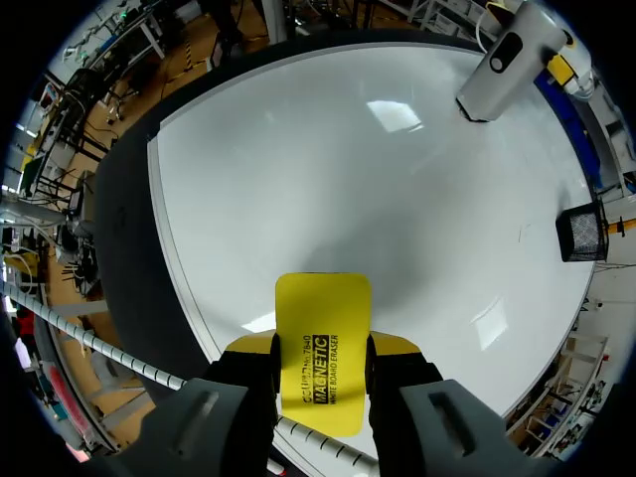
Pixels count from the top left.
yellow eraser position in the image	x=323, y=309
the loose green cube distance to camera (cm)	No loose green cube in view
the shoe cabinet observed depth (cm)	Shoe cabinet not visible
